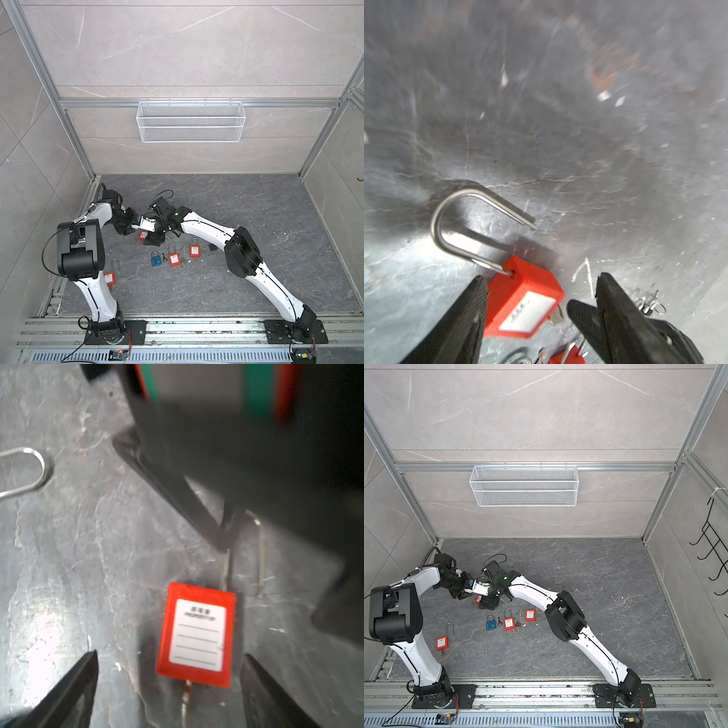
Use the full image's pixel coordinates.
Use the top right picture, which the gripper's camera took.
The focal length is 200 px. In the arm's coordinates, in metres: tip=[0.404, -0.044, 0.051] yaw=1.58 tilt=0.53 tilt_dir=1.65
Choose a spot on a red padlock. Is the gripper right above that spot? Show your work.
Red padlock: pixel (524, 304)
Going straight down, the gripper lands at: (509, 239)
Gap right in the picture ≈ -0.001 m
Gap up in the picture ≈ -0.030 m
Picture right, in the arm's axes = (cos(yaw), sin(yaw)) = (cos(1.58), sin(1.58)) = (-0.009, 1.000)
Picture up, in the arm's axes = (-sin(yaw), cos(yaw)) = (-1.000, -0.009)
Move = gap right × picture right + gap up × picture up = -0.001 × (-0.009, 1.000) + (-0.030) × (-1.000, -0.009) = (0.030, -0.001) m
Target = tip + move = (0.404, -0.044) + (0.030, -0.001) = (0.434, -0.045) m
Distance to move = √(0.030² + (-0.001)²) = 0.030 m
Lined up (within 0.02 m)? 0.030 ≥ 0.02, so no
